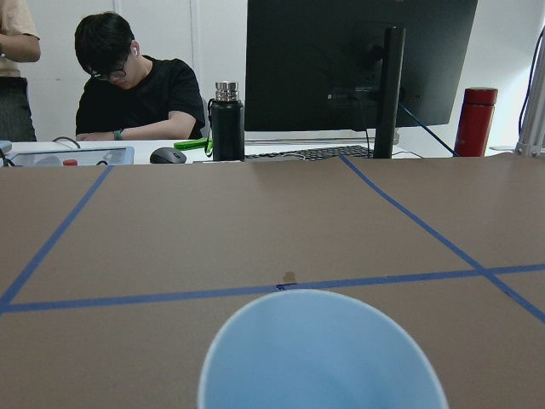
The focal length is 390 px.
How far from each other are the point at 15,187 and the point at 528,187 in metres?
0.747

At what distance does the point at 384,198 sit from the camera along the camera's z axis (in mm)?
535

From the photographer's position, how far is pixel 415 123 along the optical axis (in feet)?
3.044

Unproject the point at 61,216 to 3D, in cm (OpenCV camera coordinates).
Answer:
(-24.2, 1.6, 45.1)

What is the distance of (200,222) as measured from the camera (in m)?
0.444

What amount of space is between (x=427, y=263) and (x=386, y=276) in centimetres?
5.2

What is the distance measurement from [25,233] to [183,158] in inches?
25.13

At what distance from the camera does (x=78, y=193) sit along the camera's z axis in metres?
0.525

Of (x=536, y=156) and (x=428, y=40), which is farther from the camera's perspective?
(x=428, y=40)

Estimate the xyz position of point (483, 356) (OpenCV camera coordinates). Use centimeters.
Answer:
(13.8, 10.0, 25.6)

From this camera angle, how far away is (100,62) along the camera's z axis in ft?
4.433

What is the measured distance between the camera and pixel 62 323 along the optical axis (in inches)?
10.86

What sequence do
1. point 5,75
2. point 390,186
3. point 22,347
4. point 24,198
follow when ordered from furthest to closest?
point 5,75, point 390,186, point 24,198, point 22,347

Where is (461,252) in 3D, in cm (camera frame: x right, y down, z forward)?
(18.9, 5.0, 39.3)

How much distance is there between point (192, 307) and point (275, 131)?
0.552 meters

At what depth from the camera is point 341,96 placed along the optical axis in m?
0.813

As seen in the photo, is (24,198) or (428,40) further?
(428,40)

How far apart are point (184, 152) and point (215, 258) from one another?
0.845m

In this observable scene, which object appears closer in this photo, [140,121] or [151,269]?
[151,269]

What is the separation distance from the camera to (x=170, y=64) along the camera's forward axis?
154.0cm

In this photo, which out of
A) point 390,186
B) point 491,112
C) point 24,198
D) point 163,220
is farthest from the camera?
point 491,112

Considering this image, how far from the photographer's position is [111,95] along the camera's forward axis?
57.92 inches

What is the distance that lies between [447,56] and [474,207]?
0.505 m
